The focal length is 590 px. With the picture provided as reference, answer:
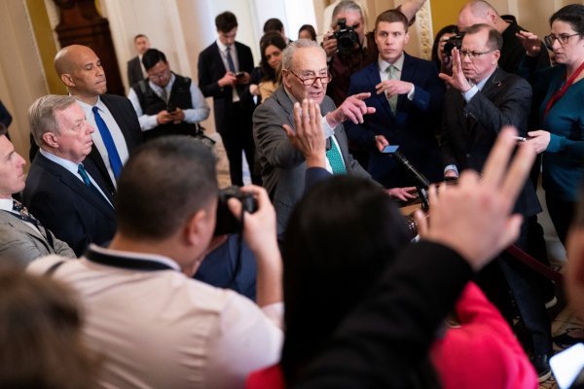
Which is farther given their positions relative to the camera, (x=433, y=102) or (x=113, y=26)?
(x=113, y=26)

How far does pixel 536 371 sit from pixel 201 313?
196cm

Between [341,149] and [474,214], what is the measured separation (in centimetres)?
165

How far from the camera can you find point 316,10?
195 inches

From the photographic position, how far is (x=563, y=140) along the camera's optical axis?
2.38 meters

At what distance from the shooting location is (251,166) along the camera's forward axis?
5008 mm

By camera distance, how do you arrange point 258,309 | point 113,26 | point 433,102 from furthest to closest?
point 113,26 → point 433,102 → point 258,309

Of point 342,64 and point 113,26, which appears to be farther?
point 113,26

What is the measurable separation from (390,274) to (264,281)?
0.51 m

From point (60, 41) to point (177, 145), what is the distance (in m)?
7.01

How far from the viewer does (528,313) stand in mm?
2432

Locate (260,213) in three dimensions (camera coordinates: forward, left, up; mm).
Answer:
(1183, 64, -38)

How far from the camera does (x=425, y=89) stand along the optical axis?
3.05 meters

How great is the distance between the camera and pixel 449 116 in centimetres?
267

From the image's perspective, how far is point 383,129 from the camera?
9.99 feet

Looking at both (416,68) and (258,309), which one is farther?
(416,68)

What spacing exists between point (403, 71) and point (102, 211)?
169 centimetres

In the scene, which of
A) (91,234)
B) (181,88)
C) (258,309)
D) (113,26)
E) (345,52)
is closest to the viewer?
(258,309)

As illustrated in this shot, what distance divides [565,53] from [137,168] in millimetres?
1999

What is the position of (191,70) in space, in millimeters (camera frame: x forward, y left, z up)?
(7594, 1307, 1610)

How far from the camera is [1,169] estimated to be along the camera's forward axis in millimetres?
1964

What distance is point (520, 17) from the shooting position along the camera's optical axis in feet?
11.1

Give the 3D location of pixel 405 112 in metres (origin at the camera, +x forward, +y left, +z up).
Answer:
(3.01, -0.58, 0.42)
